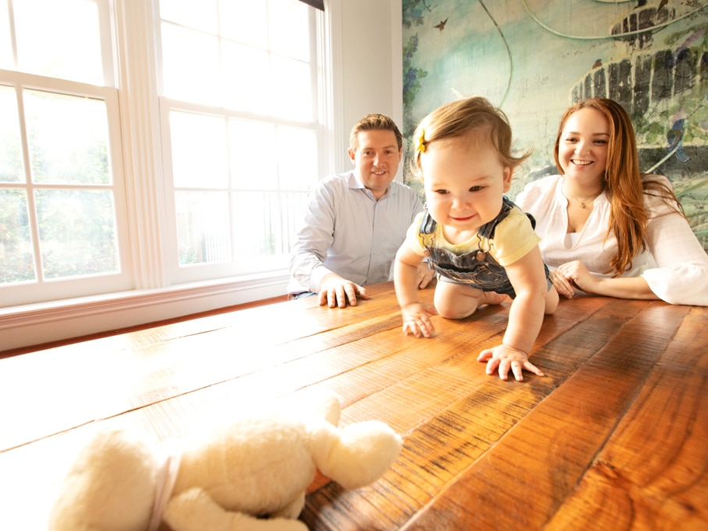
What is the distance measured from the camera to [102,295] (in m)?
2.22

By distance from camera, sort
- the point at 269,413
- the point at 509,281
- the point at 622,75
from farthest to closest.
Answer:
the point at 622,75 > the point at 509,281 > the point at 269,413

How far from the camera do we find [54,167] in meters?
2.07

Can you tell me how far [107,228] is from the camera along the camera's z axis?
2.26m

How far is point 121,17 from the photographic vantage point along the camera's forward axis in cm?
214

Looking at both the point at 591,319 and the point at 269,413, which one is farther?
the point at 591,319

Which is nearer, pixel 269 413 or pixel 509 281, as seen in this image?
pixel 269 413

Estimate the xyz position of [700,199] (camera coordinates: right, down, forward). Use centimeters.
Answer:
(210, -40, 231)

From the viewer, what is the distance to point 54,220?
6.84ft

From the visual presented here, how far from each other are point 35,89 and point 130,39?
0.58 metres

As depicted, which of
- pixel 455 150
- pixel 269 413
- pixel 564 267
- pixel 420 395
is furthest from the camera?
pixel 564 267

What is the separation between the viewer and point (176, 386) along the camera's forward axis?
0.62m

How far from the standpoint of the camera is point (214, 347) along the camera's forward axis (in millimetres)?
799

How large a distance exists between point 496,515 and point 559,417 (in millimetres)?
229

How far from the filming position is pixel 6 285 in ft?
6.42

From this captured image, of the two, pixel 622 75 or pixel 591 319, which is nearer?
pixel 591 319

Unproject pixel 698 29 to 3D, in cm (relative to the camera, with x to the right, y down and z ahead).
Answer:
(201, -137, 222)

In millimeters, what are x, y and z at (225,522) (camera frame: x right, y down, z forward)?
(-99, 198, 289)

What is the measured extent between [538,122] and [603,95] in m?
0.42

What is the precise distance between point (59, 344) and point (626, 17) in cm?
395

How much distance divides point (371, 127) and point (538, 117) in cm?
167

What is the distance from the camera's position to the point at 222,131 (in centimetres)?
273

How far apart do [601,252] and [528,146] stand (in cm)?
175
